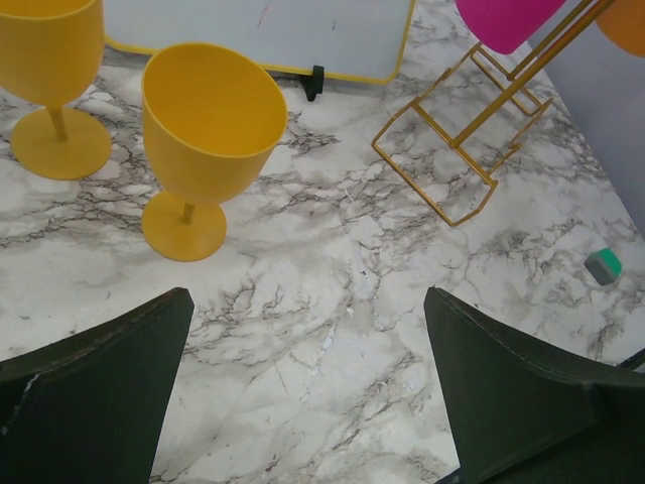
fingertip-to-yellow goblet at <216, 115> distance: 185 millimetres
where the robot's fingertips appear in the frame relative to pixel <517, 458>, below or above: above
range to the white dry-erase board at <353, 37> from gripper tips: 421 millimetres
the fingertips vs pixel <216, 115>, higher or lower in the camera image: lower
